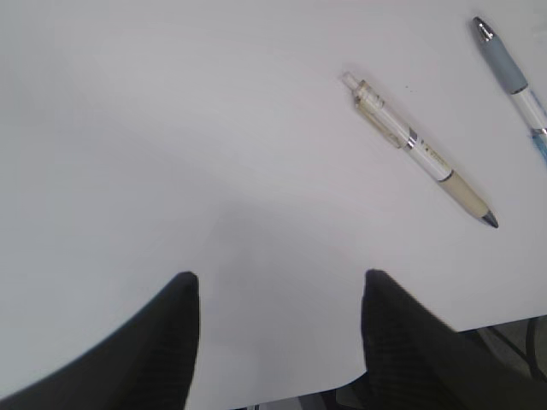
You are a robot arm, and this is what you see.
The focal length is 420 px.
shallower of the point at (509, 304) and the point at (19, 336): The point at (19, 336).
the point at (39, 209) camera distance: 25.0 centimetres.
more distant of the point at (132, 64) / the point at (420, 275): The point at (420, 275).
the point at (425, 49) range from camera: 27.4 centimetres.
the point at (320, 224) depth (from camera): 28.0 centimetres.
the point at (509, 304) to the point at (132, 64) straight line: 30.9 centimetres.
